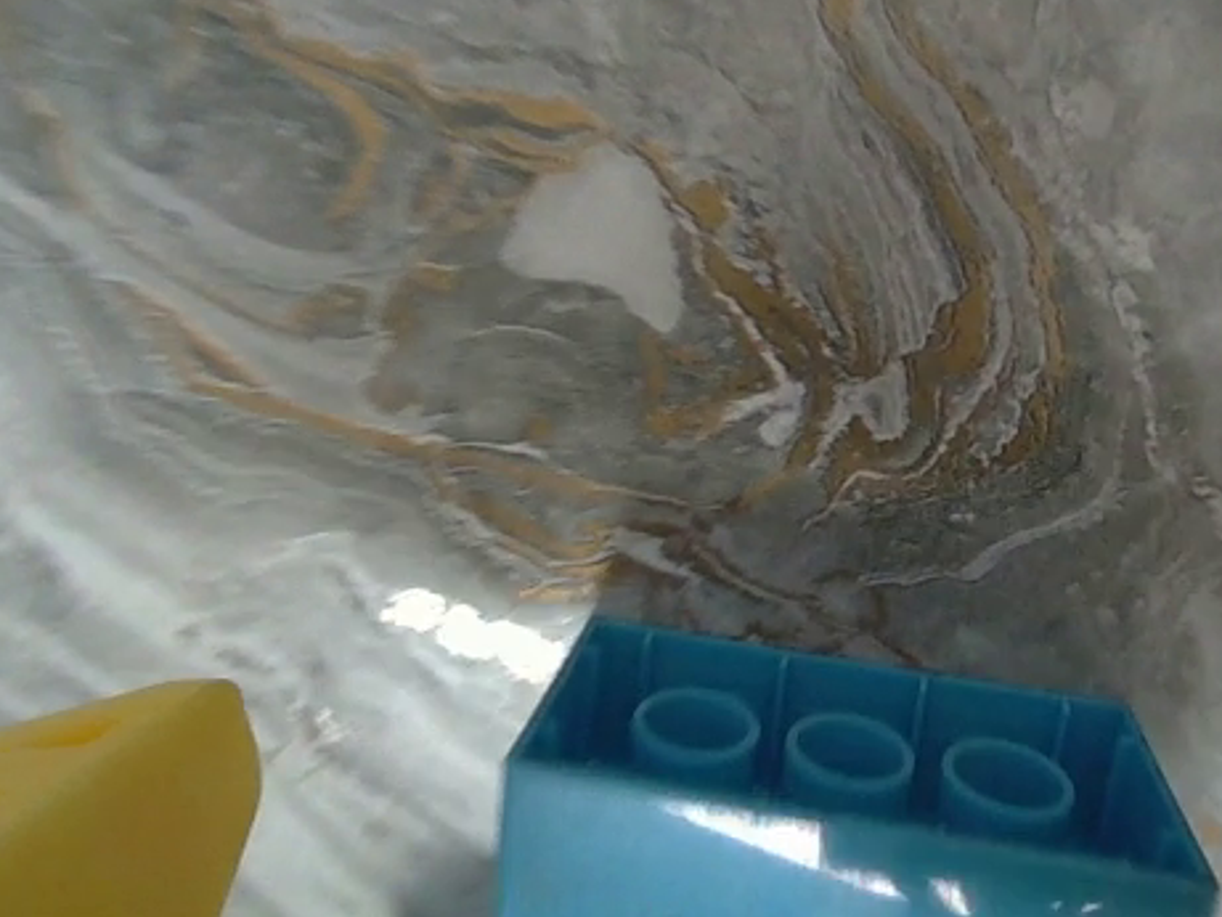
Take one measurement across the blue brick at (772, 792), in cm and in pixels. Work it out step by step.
Physical size: about 6.3 cm
Edge pixels: (504, 792), (1170, 792)
Size in pixels = 1170 - 504 = 666 px
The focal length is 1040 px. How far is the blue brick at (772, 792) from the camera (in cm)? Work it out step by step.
Depth = focal length * physical size / size in pixels = 1040 * 6.3 / 666 = 9.8 cm
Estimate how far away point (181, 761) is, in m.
0.08
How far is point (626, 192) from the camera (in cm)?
11.5
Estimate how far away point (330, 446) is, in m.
0.12
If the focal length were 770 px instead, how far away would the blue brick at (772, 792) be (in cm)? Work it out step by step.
Depth = focal length * physical size / size in pixels = 770 * 6.3 / 666 = 7.3 cm
